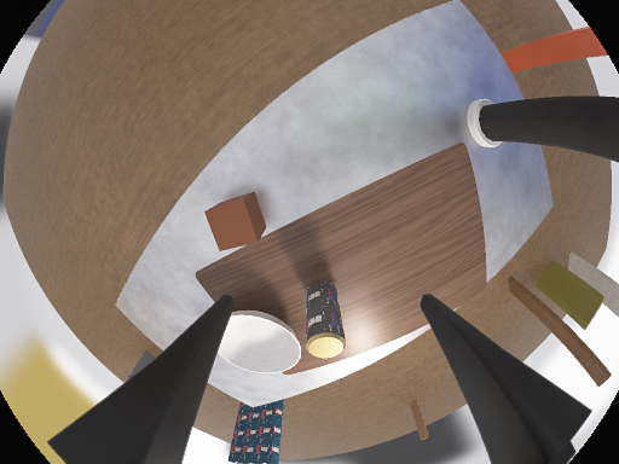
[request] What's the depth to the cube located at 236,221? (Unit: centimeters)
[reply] 27.3
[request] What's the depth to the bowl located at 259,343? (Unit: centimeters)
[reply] 42.6
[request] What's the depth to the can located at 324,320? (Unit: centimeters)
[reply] 26.9
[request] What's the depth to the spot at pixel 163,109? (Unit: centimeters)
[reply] 90.4
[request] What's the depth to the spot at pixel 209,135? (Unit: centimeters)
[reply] 97.6
